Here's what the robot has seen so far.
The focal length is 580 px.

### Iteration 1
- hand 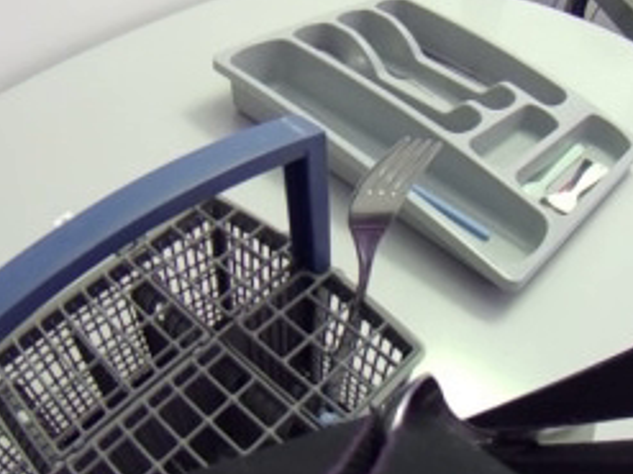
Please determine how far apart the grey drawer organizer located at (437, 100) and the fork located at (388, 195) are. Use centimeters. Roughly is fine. About 40 cm, straight-line.
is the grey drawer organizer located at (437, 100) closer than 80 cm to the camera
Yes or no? yes
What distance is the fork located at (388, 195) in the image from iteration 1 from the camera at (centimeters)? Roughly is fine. About 24 cm.
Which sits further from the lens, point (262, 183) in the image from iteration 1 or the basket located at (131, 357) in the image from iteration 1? The farther one is point (262, 183) in the image from iteration 1.

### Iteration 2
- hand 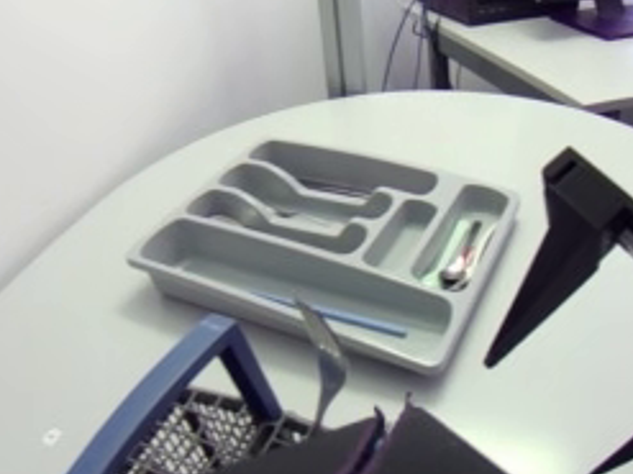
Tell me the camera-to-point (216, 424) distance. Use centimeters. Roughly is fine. Depth: 34 cm.
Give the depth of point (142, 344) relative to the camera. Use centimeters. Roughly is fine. It's roughly 59 cm from the lens.
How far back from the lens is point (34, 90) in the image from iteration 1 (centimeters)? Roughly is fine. Around 61 cm.
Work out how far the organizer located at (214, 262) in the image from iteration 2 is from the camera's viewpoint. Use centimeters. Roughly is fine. Around 67 cm.
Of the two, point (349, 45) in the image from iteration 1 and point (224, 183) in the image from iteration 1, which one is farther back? I think point (349, 45) in the image from iteration 1.
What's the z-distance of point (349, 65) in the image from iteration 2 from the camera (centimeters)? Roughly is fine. Estimated at 102 cm.
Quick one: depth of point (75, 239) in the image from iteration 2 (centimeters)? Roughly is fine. Looks like 78 cm.
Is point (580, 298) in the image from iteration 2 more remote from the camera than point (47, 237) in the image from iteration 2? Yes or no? no
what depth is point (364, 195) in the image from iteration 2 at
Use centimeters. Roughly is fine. Approximately 73 cm.
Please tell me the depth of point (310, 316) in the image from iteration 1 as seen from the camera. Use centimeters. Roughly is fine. Somewhere near 28 cm.
